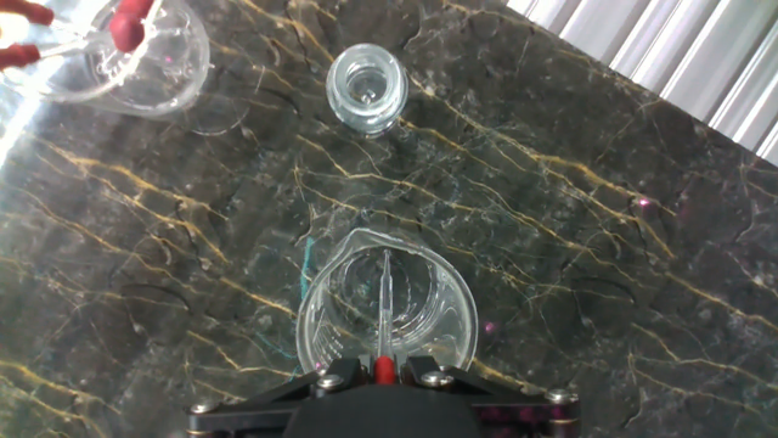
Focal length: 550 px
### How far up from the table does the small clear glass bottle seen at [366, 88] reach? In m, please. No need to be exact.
0.07 m

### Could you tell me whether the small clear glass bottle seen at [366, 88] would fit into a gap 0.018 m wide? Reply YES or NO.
NO

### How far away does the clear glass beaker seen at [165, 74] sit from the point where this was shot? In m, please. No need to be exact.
0.35 m

